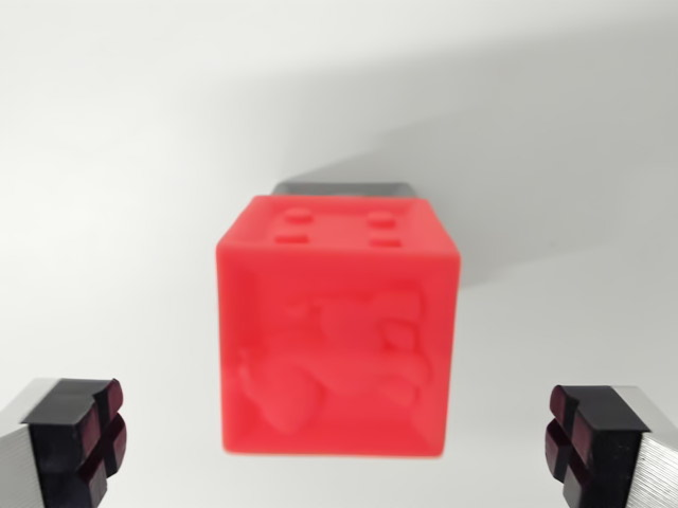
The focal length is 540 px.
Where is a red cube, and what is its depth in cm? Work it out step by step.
Location: (337, 285)
Edge pixels: (220, 323), (452, 327)
Size in the image = √((452 - 220)² + (327 - 323)²) = 232 px
True size ≈ 5.3 cm
Depth = focal length × true size / size in the image = 540 × 5.3 / 232 = 12.3 cm
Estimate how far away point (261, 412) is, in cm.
12.9
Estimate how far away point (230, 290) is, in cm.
12.1
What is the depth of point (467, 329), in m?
0.240
